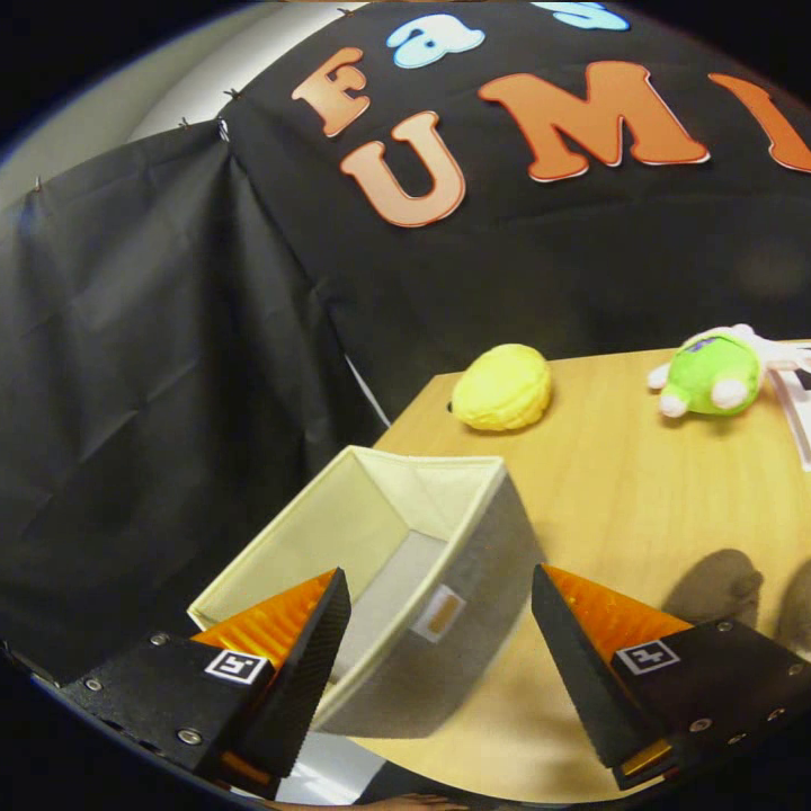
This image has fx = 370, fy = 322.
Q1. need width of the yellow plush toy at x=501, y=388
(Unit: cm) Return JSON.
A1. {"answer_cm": 15.3}

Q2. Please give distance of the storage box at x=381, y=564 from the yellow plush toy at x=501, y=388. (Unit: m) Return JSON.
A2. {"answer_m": 0.322}

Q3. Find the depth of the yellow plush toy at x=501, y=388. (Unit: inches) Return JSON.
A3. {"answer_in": 20.8}

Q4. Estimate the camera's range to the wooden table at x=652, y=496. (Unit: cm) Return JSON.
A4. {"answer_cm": 34.7}

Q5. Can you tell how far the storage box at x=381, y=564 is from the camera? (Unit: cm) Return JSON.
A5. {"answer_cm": 40.2}

